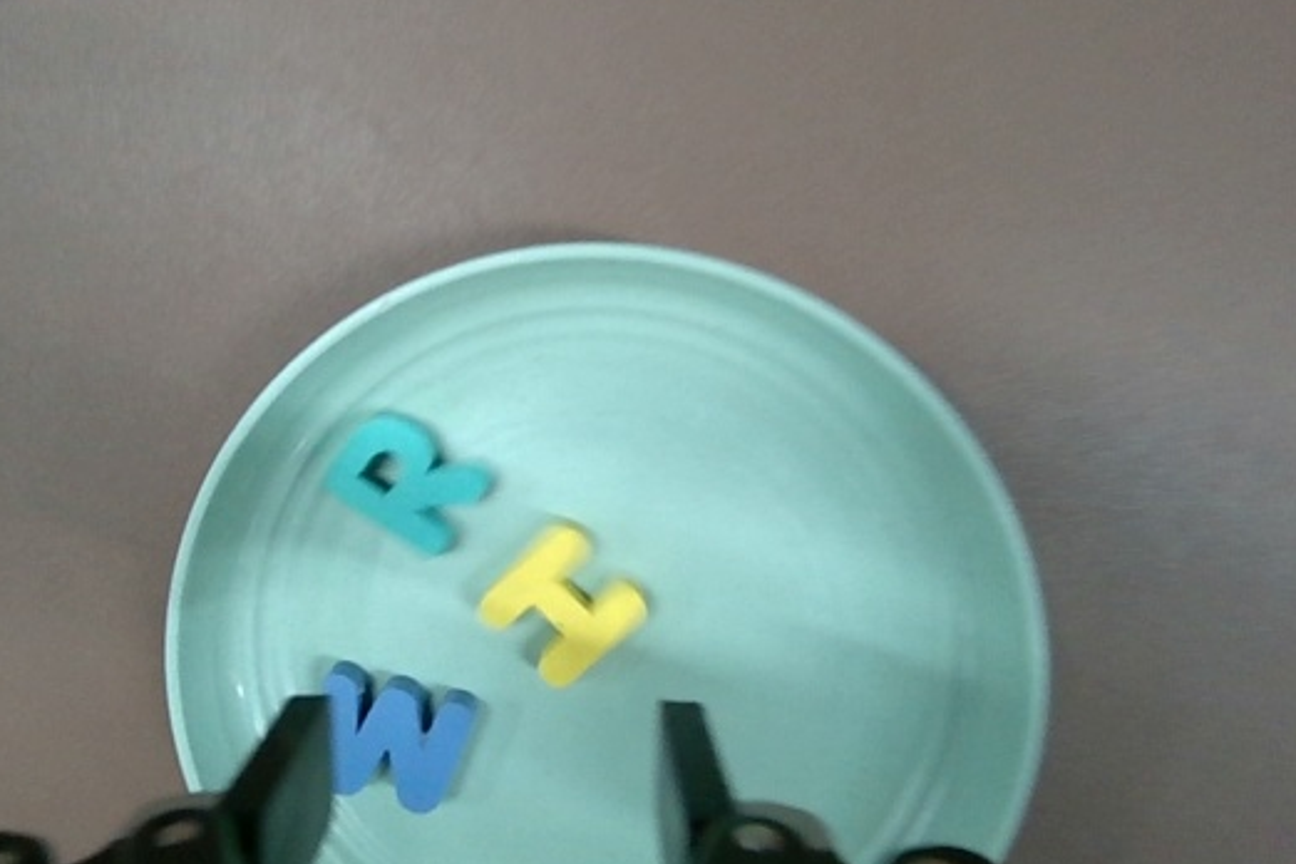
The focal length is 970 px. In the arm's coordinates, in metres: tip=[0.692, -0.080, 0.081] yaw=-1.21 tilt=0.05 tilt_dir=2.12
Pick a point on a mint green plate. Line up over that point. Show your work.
Mint green plate: at (813, 527)
Where the gripper would land: (528, 631)
Error right in the image ≈ 0.070 m
Error up in the image ≈ 0.026 m
Image right, in the arm's axes = (cos(yaw), sin(yaw)) = (cos(-1.21), sin(-1.21)) = (0.353, -0.936)
Image up, in the arm's axes = (-sin(yaw), cos(yaw)) = (0.936, 0.353)
Move = error right × image right + error up × image up = 0.070 × (0.353, -0.936) + 0.026 × (0.936, 0.353) = (0.049, -0.056) m
Goal = tip + move = (0.692, -0.080) + (0.049, -0.056) = (0.741, -0.136) m
Distance to move = √(0.049² + (-0.056)²) = 0.074 m
Lined up to begin with (within 0.02 m)? 0.074 ≥ 0.02, so no
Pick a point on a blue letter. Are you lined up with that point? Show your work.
Blue letter: at (388, 475)
Where the gripper would land: (528, 631)
Error right in the image ≈ -0.033 m
Error up in the image ≈ 0.040 m
Image right, in the arm's axes = (cos(yaw), sin(yaw)) = (cos(-1.21), sin(-1.21)) = (0.353, -0.936)
Image up, in the arm's axes = (-sin(yaw), cos(yaw)) = (0.936, 0.353)
Move = error right × image right + error up × image up = -0.033 × (0.353, -0.936) + 0.040 × (0.936, 0.353) = (0.026, 0.045) m
Goal = tip + move = (0.692, -0.080) + (0.026, 0.045) = (0.718, -0.035) m
Distance to move = √(0.026² + 0.045²) = 0.052 m
Lined up (within 0.02 m)? 0.052 ≥ 0.02, so no
